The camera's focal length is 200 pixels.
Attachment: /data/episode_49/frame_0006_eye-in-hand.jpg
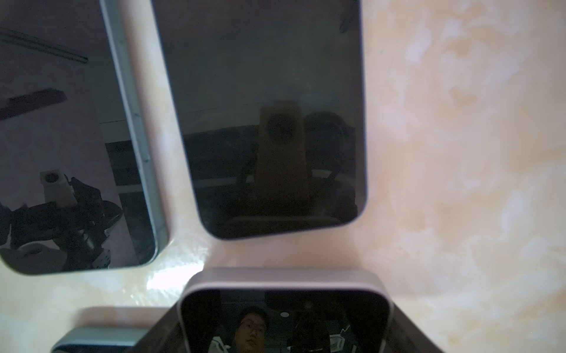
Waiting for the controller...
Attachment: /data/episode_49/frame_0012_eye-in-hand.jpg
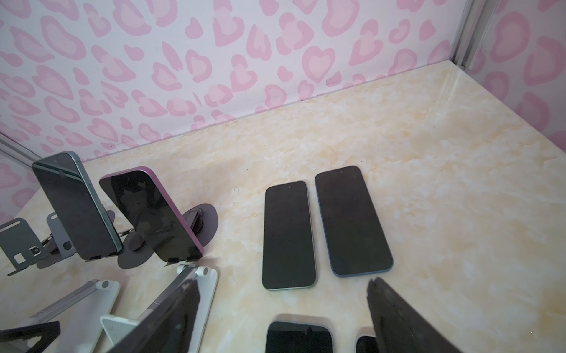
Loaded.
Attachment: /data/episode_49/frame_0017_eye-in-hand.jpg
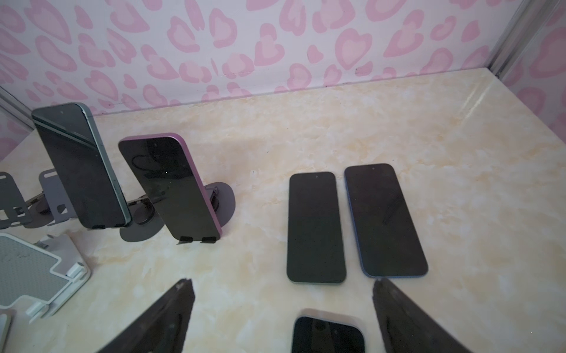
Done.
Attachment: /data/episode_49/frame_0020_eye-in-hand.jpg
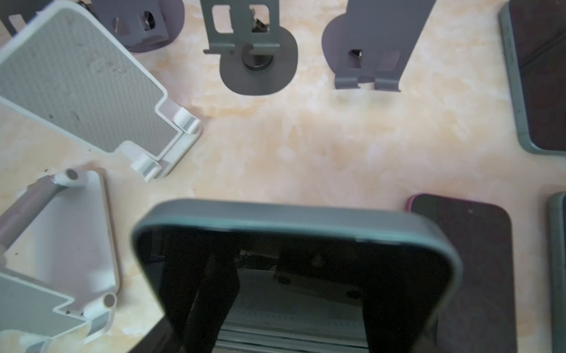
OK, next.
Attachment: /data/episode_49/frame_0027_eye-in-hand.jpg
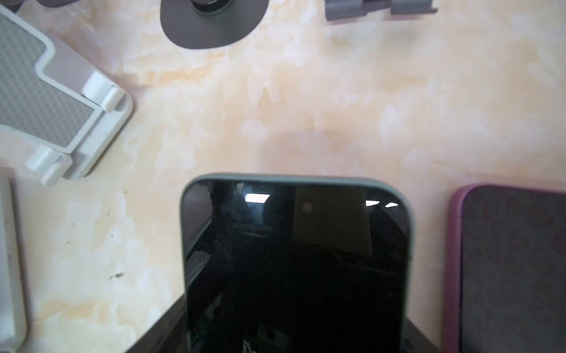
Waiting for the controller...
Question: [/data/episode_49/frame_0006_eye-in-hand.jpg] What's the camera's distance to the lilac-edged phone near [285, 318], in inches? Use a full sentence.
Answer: The lilac-edged phone near [285, 318] lies at roughly 3.1 inches from the camera.

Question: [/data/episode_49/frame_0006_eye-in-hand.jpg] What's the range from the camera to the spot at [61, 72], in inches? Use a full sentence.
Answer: The spot at [61, 72] sits 2.4 inches from the camera.

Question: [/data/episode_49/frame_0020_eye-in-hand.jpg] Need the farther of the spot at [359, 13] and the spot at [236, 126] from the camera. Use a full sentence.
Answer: As for the spot at [359, 13] and the spot at [236, 126], the farther away is the spot at [236, 126].

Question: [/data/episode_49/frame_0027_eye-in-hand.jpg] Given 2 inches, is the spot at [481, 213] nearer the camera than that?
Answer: No.

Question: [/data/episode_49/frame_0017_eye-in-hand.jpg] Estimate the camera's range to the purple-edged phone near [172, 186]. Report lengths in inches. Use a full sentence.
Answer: The purple-edged phone near [172, 186] is at a depth of 8.8 inches.

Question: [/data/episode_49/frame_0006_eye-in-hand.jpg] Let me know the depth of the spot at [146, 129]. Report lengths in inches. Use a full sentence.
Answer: From where the picture was taken, the spot at [146, 129] is about 2.8 inches away.

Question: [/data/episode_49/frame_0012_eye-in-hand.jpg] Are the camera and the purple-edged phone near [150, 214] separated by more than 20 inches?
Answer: No.

